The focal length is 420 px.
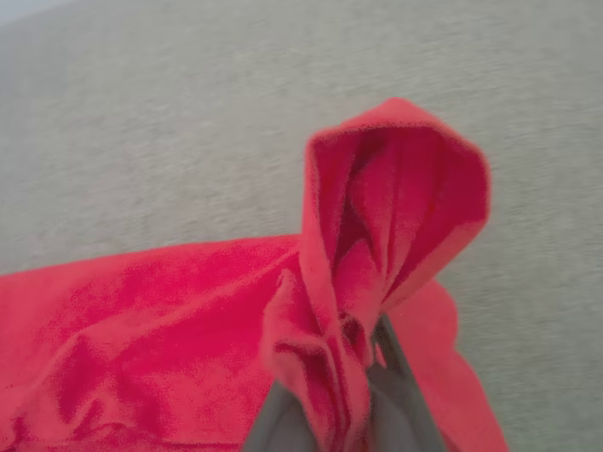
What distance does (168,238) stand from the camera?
0.216 m

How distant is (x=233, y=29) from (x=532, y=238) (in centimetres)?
21.9

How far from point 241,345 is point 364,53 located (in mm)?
175

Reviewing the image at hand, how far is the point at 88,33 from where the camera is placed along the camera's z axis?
31.1 centimetres

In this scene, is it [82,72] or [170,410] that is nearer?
[170,410]

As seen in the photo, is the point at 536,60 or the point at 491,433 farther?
the point at 536,60

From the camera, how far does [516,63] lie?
0.215m

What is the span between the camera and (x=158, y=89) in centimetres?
26.4

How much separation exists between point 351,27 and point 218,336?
0.193 m

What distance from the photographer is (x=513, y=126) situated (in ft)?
0.655

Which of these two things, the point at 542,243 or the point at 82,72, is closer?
the point at 542,243

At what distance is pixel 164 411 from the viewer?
0.545 feet

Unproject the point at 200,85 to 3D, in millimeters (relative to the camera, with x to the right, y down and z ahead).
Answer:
(-60, -83, 258)

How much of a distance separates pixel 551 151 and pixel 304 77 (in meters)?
0.137

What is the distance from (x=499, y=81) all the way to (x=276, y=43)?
132mm

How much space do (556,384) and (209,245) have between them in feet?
0.515

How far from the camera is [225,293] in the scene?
0.176 meters

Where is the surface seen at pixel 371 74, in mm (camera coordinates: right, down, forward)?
(39, -84, 232)

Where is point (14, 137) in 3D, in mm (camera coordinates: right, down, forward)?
(-180, -55, 277)

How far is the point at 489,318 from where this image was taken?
0.169m

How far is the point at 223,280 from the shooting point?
18.7cm
